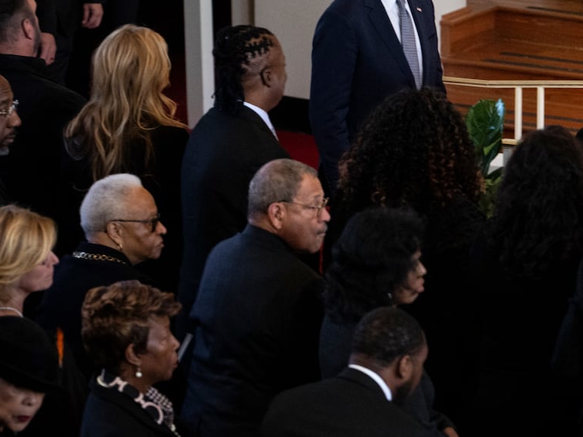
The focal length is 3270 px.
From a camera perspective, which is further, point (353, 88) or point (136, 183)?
point (353, 88)

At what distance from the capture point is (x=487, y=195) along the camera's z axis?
393 inches

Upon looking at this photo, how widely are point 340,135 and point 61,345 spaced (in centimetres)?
303

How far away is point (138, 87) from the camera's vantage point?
8569 millimetres

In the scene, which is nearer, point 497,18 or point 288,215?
point 288,215

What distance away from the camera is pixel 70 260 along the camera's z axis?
742 centimetres

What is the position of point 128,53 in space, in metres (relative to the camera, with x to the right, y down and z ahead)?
(-0.42, -0.43, 8.53)

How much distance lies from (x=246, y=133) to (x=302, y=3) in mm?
7357

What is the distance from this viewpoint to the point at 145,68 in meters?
8.54

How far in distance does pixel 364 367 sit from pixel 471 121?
4.60m

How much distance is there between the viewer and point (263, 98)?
838cm

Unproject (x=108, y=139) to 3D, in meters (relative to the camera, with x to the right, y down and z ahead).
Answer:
(-0.48, -0.21, 8.59)

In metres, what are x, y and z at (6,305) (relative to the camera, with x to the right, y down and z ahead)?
(-0.59, 0.18, 6.75)

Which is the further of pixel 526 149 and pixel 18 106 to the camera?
pixel 18 106

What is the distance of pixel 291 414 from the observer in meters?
5.79

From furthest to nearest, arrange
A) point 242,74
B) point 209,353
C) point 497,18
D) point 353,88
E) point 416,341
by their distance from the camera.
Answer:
point 497,18
point 353,88
point 242,74
point 209,353
point 416,341

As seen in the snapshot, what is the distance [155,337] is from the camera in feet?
20.1

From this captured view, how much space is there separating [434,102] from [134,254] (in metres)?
0.78

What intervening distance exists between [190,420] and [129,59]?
175cm

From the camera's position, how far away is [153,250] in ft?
24.9

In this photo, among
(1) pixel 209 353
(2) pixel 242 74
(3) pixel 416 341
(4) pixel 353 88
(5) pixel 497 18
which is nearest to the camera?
(3) pixel 416 341

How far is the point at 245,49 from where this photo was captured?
27.3ft

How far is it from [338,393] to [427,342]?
1389 mm
